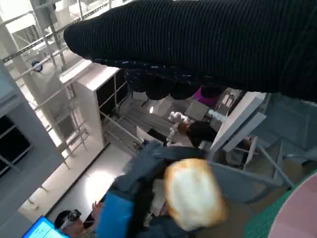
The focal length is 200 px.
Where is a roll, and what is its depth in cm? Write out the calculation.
Location: (193, 199)
Edge pixels: (180, 160), (202, 226)
Size in pixels = √((202 − 180)² + (226 − 160)²) = 70 px
Actual size ≈ 5.2 cm
Distance = focal length × actual size ÷ size in pixels = 200 × 5.2 ÷ 70 = 14.9 cm
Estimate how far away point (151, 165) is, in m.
0.169
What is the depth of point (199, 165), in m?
0.166
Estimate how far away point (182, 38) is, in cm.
7.7
